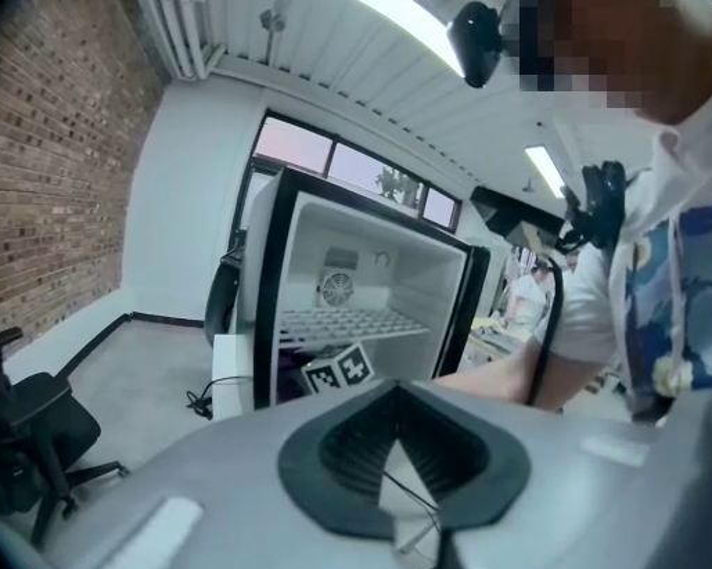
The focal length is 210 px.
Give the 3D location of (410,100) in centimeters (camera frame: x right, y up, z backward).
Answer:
(47.1, 179.1, -157.5)

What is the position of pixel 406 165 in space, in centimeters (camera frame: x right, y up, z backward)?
(67.1, 167.5, -262.1)

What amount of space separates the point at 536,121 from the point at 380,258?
2.143m

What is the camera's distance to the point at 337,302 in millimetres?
464

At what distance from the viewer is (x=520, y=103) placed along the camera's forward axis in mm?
1053

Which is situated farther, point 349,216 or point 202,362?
point 202,362

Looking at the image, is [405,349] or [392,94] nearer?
[405,349]

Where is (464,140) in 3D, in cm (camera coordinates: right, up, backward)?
(121.0, 168.6, -191.8)

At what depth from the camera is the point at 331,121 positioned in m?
1.983

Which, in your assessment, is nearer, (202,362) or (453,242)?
(453,242)

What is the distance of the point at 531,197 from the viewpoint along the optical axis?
2.523 meters

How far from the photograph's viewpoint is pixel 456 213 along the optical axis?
326.1cm

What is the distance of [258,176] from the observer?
6.748 feet

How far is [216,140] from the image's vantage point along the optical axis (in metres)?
1.635

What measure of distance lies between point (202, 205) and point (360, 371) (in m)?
2.297

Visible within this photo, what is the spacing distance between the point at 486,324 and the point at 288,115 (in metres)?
2.944

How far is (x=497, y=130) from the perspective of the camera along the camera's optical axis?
1.523 m

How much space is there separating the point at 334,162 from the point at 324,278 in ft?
7.861

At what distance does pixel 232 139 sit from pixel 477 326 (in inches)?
110.47

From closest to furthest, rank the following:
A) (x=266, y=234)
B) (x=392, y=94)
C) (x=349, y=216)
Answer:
(x=266, y=234)
(x=349, y=216)
(x=392, y=94)

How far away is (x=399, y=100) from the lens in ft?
5.329

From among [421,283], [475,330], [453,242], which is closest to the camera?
[453,242]
